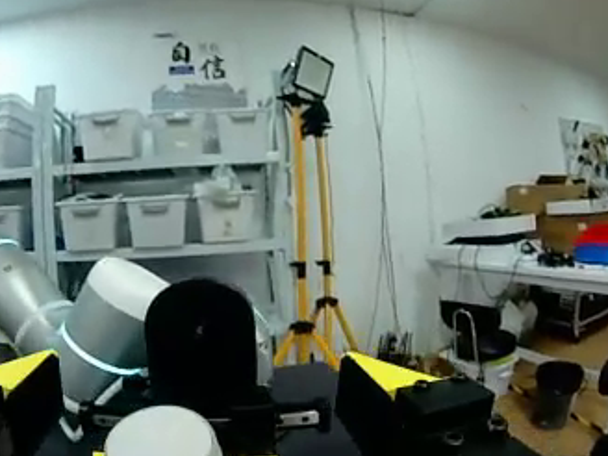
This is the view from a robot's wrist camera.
<question>How far into the scene is the spot at pixel 475,158, counting from the camera? No need to be exact. Say it as you would aloud.</question>
<answer>Two hundred eighty-five centimetres.</answer>
<question>From where the camera stands, is the spot at pixel 531,139 or the spot at pixel 134,162 closer?</question>
<answer>The spot at pixel 134,162.</answer>
<question>Need the closer of the spot at pixel 317,60 and the spot at pixel 501,206 to the camera.</question>
<answer>The spot at pixel 317,60.</answer>
<question>Camera distance of the spot at pixel 434,134? No need to be exact. Say it as you would aloud.</question>
<answer>Two hundred seventy-three centimetres.</answer>
